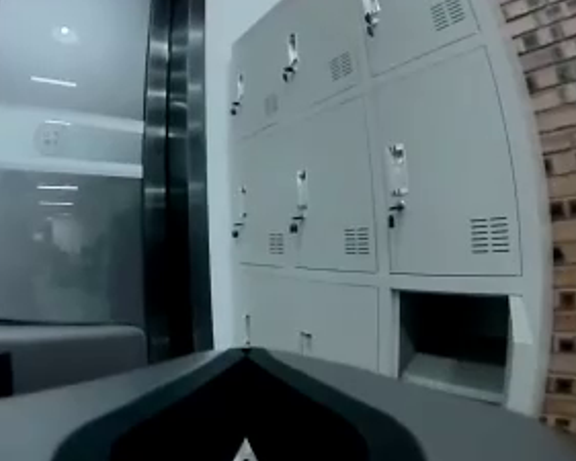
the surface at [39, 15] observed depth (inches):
32.3
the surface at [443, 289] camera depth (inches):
22.3
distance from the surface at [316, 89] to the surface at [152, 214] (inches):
29.9
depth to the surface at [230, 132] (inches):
44.0
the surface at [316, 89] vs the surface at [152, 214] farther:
surface at [152, 214]
